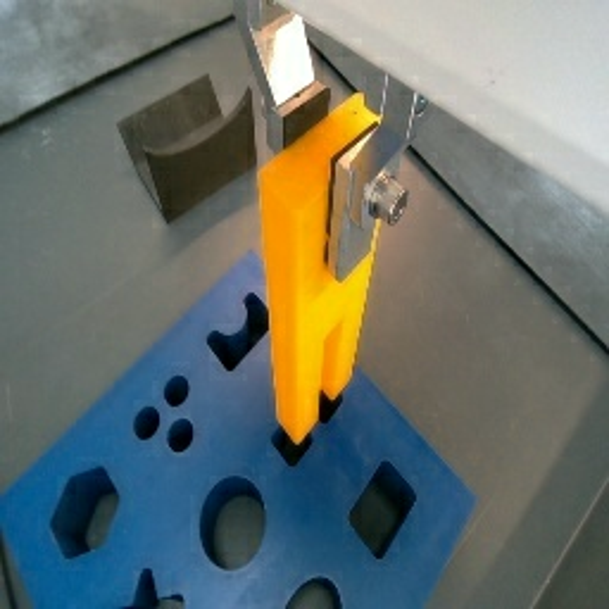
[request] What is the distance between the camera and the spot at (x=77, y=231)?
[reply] 40.0 centimeters.
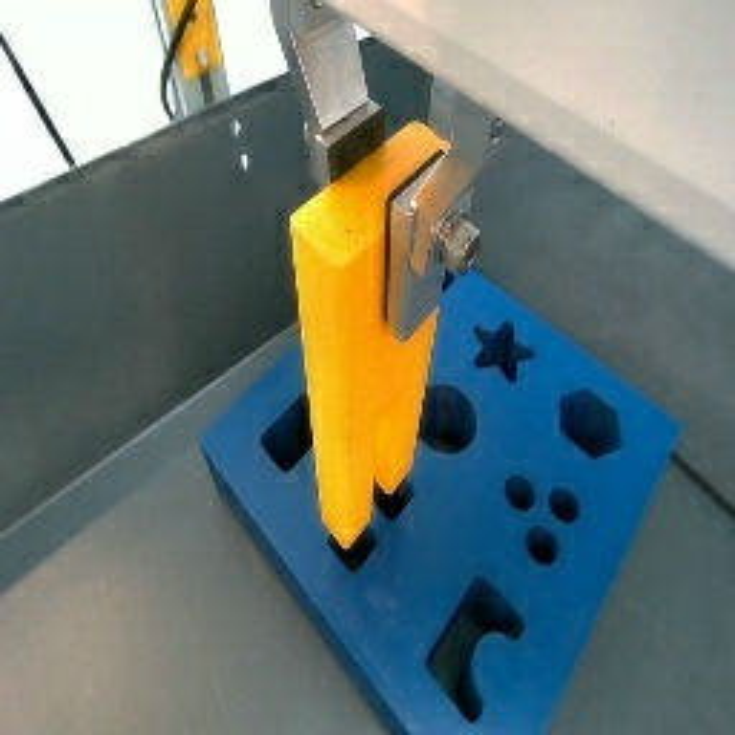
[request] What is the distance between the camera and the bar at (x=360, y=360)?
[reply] 15.3 centimeters.
